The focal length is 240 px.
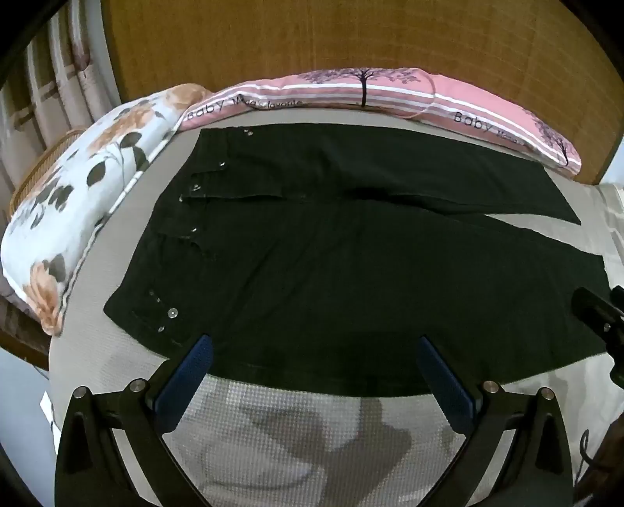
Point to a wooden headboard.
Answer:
(331, 39)

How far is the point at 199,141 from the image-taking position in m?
0.325

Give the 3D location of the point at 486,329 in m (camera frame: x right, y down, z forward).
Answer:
(0.162, 0.061, 0.177)

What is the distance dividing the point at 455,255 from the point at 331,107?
0.378 meters

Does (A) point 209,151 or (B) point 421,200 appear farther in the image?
(A) point 209,151

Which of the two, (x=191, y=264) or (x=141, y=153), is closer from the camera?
(x=191, y=264)

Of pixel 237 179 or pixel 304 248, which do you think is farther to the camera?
pixel 237 179

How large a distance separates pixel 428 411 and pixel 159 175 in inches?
18.57

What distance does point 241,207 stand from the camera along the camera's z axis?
25.2cm

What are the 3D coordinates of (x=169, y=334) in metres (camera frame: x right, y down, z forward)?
(-0.122, 0.059, 0.172)

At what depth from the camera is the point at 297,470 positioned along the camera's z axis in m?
0.127

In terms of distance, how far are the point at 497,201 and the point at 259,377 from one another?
1.227 feet

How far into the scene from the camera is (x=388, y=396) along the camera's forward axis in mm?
155

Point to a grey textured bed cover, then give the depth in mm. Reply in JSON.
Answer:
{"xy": [296, 425], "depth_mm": 148}

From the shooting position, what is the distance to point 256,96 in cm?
39.5

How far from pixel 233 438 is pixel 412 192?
11.86 inches

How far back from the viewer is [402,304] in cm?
19.5

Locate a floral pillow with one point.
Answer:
(78, 202)

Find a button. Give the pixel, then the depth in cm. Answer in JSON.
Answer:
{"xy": [173, 312], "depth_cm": 18.4}

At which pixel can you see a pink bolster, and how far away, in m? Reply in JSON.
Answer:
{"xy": [390, 98], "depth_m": 0.363}

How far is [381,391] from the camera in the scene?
0.157 metres

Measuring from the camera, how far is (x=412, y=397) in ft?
0.503
